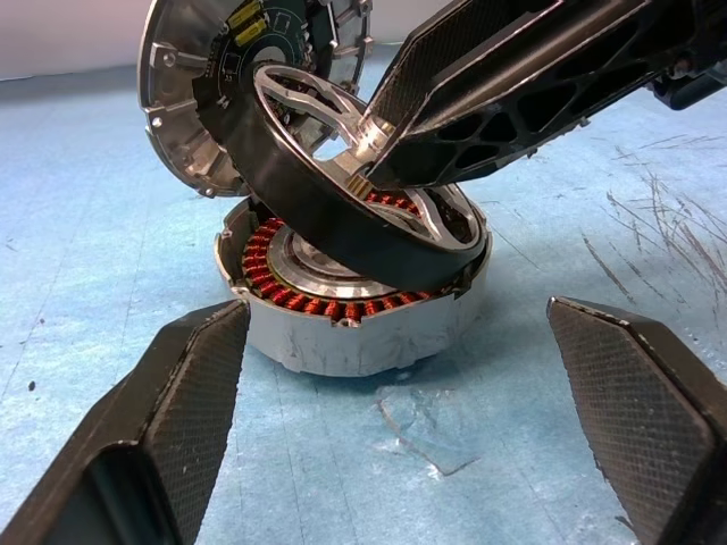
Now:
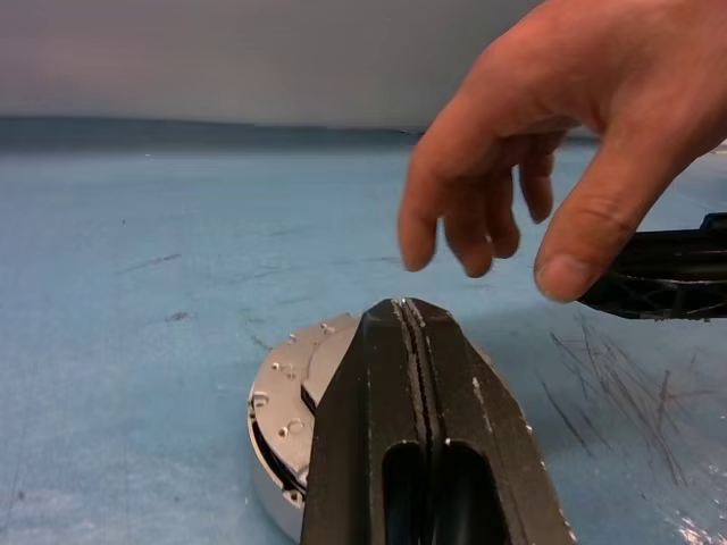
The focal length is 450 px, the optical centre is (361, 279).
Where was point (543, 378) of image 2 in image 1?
[587, 233]
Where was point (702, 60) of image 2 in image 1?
out of view
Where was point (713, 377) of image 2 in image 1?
out of view
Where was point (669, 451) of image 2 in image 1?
out of view
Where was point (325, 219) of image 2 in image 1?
hidden
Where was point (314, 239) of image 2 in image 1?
hidden
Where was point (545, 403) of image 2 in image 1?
[584, 255]
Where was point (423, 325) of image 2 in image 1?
on the gripper
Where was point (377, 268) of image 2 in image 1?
hidden
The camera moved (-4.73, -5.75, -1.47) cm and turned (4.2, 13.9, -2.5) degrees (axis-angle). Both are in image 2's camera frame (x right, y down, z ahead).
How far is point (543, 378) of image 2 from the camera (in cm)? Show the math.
In image 1: (587, 233)
Lens distortion: small
With the camera's turn undone = (587, 233) rotated by (-4.2, -13.9, 2.5) degrees = (463, 276)
Shift in y = 276 - 378 = -102 px
Pixels from centre = 276 - 279 = -3 px
Depth = (focal length · move down - pixels from centre · move ahead) / shift = (450 · (-5.75) - (-3) · (-1.47)) / (-102) = (-2587.5 - 4.41) / (-102) = -2591.91 / (-102) = 25.4 cm
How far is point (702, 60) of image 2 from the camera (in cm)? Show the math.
In image 1: out of view, so can't triangulate
Depth ≈ 10.5 cm
